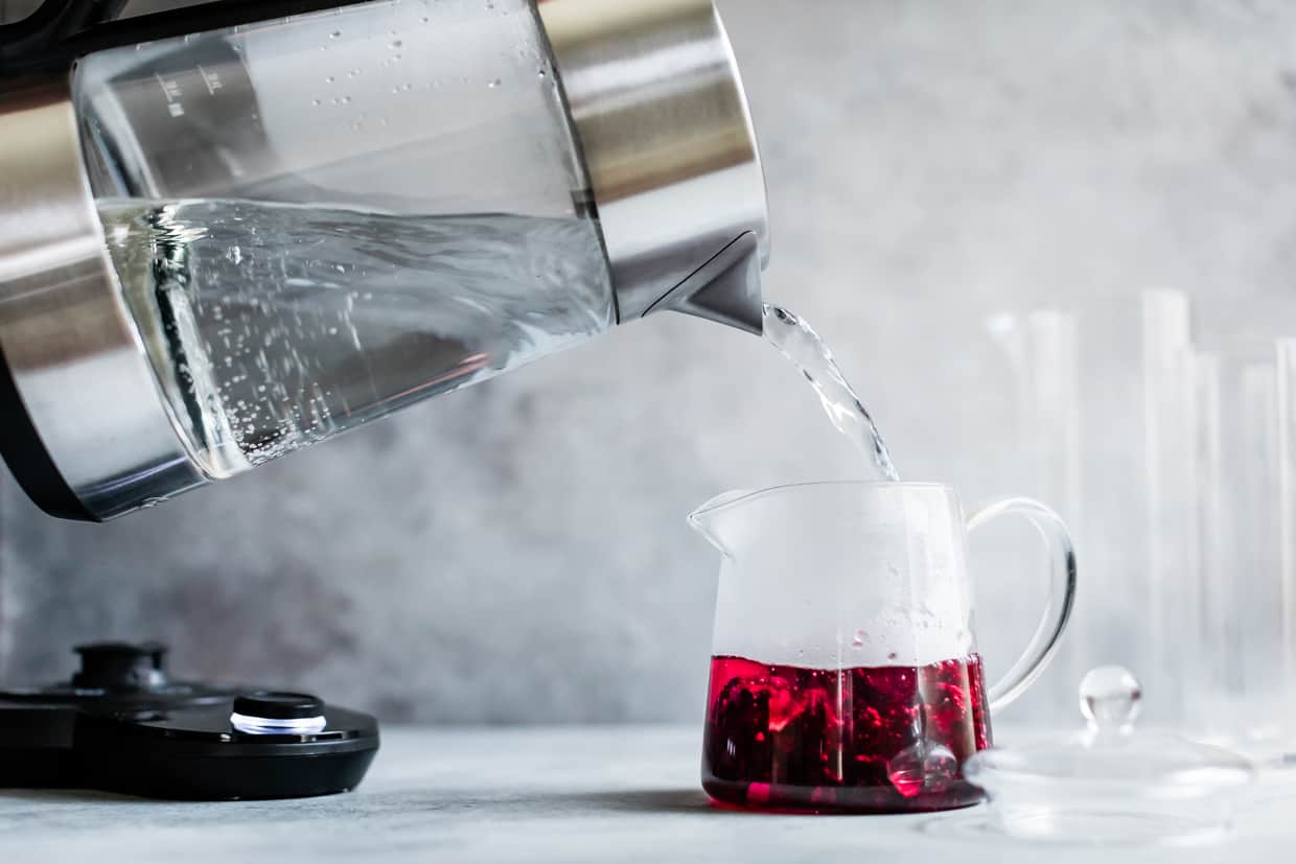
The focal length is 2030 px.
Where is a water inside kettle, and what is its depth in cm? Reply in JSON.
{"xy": [340, 308], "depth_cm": 62.2}
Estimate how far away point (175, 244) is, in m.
0.617
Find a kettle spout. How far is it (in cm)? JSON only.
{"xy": [723, 287], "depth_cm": 63.0}
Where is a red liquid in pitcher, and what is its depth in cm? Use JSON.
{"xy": [842, 734], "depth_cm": 61.4}
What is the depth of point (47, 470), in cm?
61.2
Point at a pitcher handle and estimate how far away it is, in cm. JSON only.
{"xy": [1054, 599], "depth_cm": 69.3}
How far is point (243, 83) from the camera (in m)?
0.612
